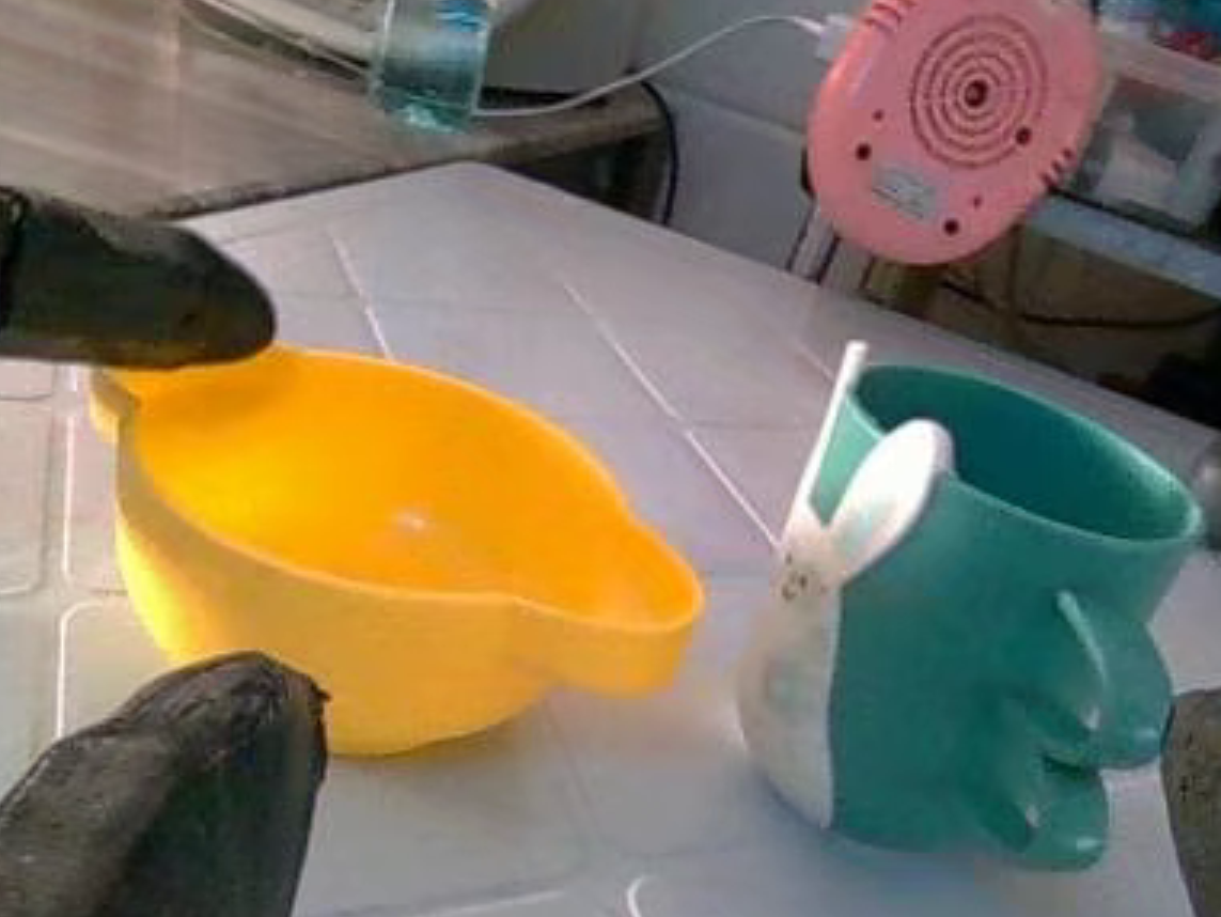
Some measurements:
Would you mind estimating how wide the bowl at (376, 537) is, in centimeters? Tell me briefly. In reality, the bowl at (376, 537) is 11.0 cm wide.
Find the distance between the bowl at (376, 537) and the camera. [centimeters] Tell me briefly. The distance between the lens and the bowl at (376, 537) is 32.3 cm.
